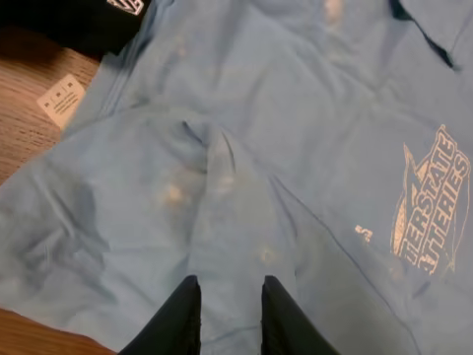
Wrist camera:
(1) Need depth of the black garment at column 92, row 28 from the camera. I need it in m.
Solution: 0.176 meters
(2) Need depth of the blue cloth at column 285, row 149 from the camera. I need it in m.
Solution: 0.206 meters
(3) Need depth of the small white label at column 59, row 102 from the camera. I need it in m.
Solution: 0.186 meters
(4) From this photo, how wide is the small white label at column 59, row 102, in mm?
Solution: 26 millimeters
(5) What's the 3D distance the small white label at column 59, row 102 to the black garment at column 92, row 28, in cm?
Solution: 4.6 centimeters
